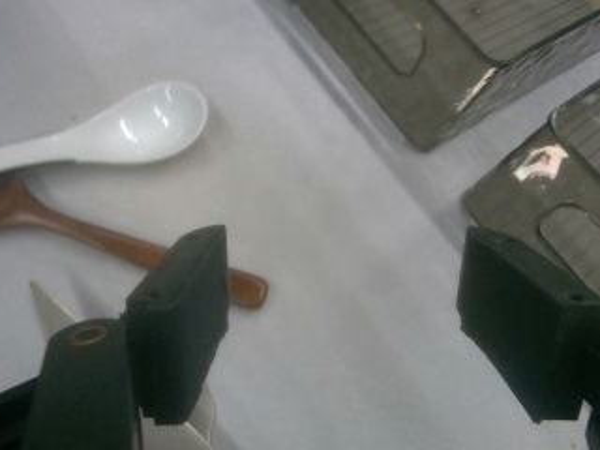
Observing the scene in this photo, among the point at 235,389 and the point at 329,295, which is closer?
the point at 235,389

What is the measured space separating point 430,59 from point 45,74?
8.01 inches

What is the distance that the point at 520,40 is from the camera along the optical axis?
0.994ft

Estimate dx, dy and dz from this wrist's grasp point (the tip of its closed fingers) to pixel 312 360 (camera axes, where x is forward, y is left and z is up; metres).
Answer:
(0.079, 0.005, -0.055)

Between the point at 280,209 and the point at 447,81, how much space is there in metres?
0.106

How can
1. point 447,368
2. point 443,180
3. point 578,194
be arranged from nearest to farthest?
1. point 578,194
2. point 447,368
3. point 443,180

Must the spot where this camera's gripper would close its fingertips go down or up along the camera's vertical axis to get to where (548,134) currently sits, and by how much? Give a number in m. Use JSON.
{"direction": "up", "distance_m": 0.048}

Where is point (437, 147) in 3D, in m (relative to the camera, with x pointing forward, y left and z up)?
(0.252, -0.086, 0.048)

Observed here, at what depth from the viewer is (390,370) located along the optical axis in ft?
0.644

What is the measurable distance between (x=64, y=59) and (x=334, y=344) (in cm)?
21.2

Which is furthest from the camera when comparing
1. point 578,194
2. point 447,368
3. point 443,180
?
point 443,180

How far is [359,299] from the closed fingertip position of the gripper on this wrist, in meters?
0.101

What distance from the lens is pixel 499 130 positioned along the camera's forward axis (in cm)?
26.6

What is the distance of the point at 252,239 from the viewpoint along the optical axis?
20.8 centimetres

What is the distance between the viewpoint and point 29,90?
21.5 centimetres

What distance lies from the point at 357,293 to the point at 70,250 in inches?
5.46

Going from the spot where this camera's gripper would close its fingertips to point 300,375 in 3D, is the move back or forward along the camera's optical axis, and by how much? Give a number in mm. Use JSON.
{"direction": "forward", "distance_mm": 76}

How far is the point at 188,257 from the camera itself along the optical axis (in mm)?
84

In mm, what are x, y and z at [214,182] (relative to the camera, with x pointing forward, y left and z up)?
(216, 45, 22)

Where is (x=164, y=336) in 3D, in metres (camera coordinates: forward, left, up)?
(0.067, 0.022, -0.018)

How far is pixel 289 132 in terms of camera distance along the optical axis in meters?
0.236

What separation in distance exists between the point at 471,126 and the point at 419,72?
70 millimetres

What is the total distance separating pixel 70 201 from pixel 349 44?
179 millimetres

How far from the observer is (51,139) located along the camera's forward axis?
19.1 centimetres

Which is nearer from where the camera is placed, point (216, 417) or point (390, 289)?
point (216, 417)

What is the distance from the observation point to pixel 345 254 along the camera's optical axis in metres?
0.214
